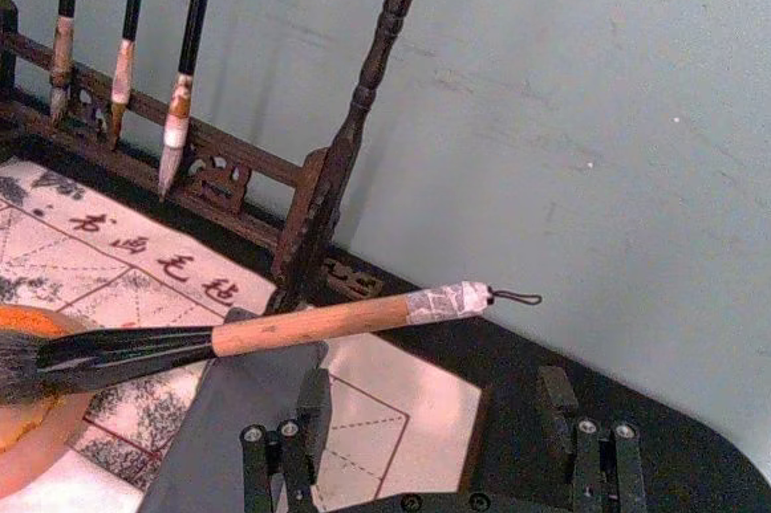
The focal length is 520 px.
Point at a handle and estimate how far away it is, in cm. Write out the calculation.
Pixel: (465, 298)
Edges: (212, 344), (490, 295)
Size in pixels = √((490 − 212)² + (344 − 295)²) = 282 px
Actual size ≈ 11.5 cm
Depth = focal length × actual size ÷ size in pixels = 520 × 11.5 ÷ 282 = 21.2 cm
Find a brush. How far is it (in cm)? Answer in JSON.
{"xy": [177, 126], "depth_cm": 30.3}
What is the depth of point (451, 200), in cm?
42.4
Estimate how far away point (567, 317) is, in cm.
43.2
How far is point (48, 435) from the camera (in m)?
0.219
